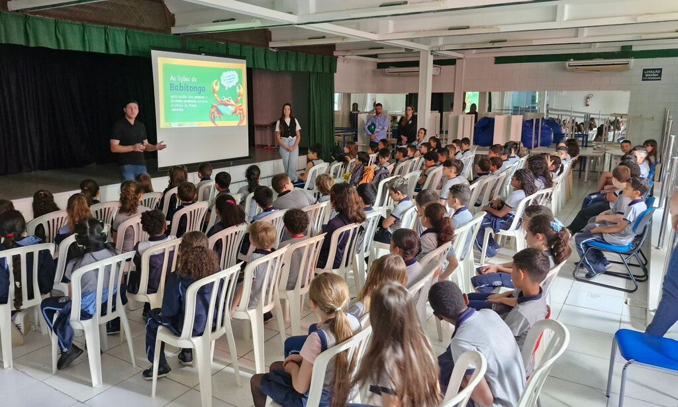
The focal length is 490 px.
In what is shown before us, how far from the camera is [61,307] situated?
8.82 feet

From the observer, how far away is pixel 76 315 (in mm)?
2570

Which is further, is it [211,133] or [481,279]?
[211,133]

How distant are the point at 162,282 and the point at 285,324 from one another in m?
0.94

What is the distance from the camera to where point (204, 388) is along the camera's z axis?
2.40m

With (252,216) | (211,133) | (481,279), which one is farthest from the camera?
(211,133)

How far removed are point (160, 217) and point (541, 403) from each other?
2.36 meters

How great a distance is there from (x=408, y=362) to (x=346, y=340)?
27cm

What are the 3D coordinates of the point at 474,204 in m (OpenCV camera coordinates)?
(1.46, 0.01, 5.30)

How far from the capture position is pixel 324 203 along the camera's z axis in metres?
3.90

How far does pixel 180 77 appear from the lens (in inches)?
272

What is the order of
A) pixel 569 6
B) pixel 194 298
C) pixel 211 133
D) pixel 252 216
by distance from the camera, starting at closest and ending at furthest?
pixel 194 298 → pixel 252 216 → pixel 569 6 → pixel 211 133

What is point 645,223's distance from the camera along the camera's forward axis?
396cm

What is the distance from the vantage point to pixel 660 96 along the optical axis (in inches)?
393

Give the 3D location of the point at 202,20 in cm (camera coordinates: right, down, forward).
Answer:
(-191, -256, 687)

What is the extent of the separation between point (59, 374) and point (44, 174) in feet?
19.1

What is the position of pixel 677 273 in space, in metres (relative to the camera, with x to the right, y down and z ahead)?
(1.78, 0.37, 2.59)

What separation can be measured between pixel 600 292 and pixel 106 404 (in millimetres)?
3693

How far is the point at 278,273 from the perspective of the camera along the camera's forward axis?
2.82 m

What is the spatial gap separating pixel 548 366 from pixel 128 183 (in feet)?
10.2

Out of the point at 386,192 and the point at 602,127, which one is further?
the point at 602,127

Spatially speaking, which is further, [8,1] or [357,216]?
[8,1]

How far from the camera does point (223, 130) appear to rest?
7.80 meters
